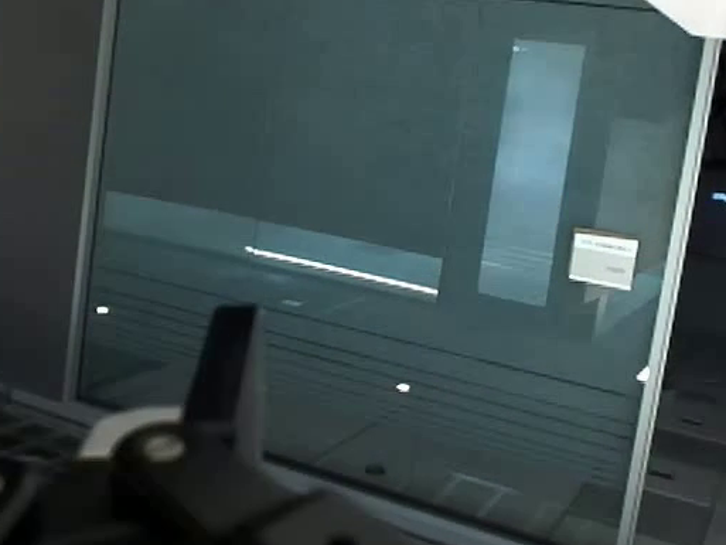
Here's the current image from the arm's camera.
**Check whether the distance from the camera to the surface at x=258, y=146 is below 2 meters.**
nope

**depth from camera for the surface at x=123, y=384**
roughly 4.26 meters

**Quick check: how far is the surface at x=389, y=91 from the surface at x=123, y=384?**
roughly 1.66 meters

